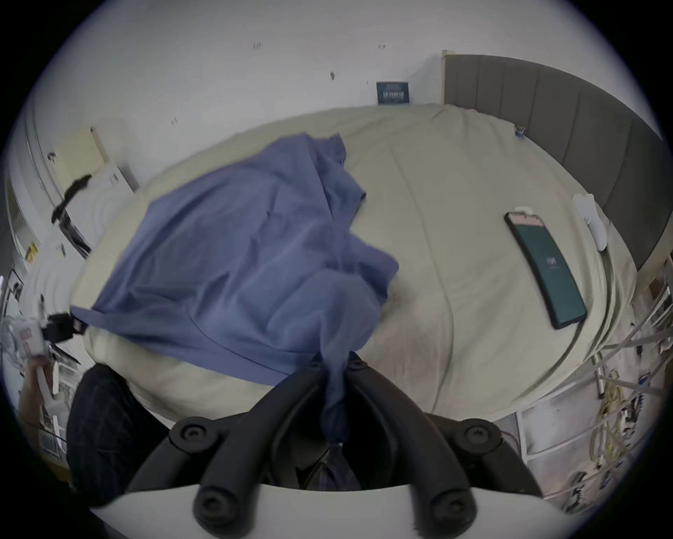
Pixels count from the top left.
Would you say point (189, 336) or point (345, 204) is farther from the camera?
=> point (345, 204)
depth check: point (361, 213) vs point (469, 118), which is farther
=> point (469, 118)
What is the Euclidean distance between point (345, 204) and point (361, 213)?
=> 2.3 cm
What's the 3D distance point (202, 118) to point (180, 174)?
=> 53.4 cm
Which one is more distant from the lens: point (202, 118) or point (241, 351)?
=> point (202, 118)
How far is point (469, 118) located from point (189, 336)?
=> 80.0 cm
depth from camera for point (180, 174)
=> 58.9 cm
